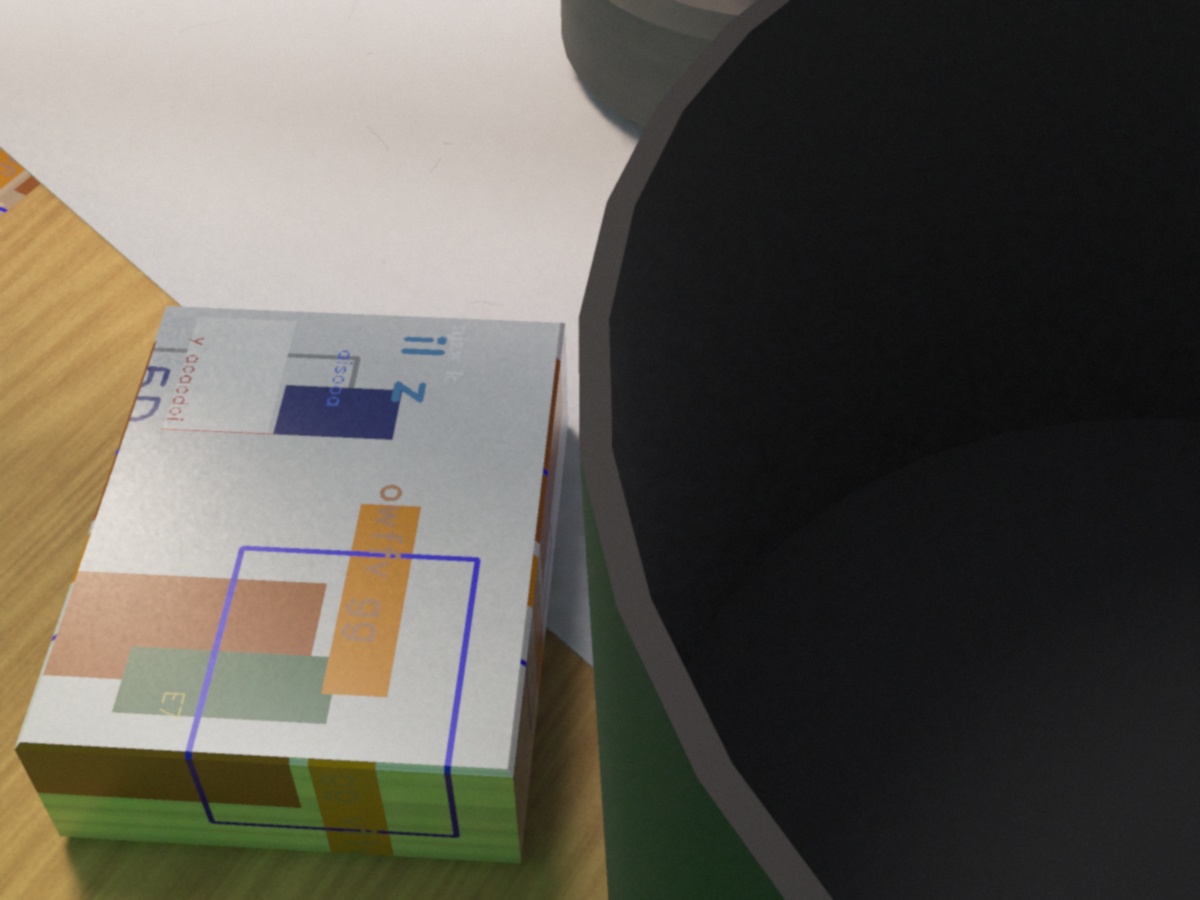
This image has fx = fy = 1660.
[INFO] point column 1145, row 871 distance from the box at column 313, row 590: 13cm
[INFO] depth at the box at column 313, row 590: 25cm
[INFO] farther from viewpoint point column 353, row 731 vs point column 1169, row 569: point column 1169, row 569
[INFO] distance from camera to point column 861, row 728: 26cm
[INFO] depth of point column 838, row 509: 29cm
